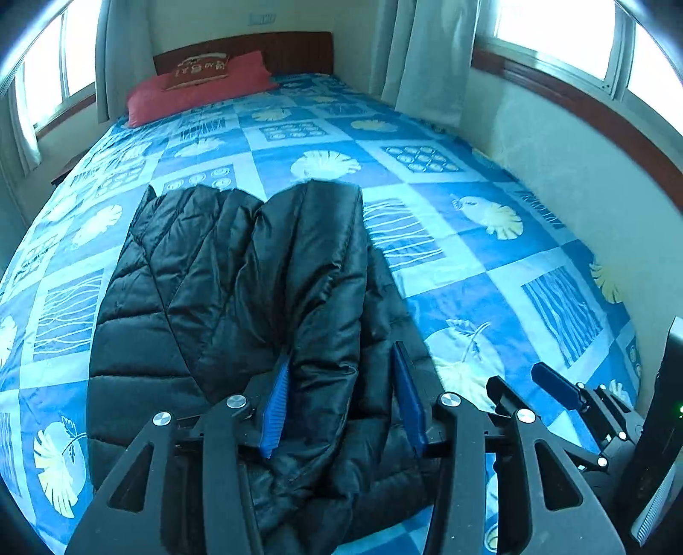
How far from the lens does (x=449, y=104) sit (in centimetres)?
54.9

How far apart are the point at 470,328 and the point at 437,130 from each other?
687mm

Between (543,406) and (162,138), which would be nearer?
(543,406)

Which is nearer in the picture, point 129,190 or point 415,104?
point 129,190

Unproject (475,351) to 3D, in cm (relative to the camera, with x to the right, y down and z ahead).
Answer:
(14.8, 7.3, 26.2)

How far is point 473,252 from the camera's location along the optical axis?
35.3 cm

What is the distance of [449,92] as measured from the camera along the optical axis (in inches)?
20.54

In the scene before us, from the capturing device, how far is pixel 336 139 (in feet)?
1.875

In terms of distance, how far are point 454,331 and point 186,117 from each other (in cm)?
118.1

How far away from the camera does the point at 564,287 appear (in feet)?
1.077

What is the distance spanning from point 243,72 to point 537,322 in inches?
60.99

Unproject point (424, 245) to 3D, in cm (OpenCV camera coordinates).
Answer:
(11.4, -5.7, 35.4)

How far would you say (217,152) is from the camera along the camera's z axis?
0.513 metres

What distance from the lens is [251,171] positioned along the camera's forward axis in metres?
0.458

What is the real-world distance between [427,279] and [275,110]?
816mm

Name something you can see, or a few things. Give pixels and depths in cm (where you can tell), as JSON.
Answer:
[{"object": "blue patterned bed", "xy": [469, 255], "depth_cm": 34.9}, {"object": "black quilted puffer jacket", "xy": [239, 290]}, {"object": "red pillow", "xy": [202, 89], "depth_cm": 87.2}]

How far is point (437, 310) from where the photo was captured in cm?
29.1

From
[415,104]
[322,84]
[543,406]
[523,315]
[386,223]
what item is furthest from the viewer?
[322,84]
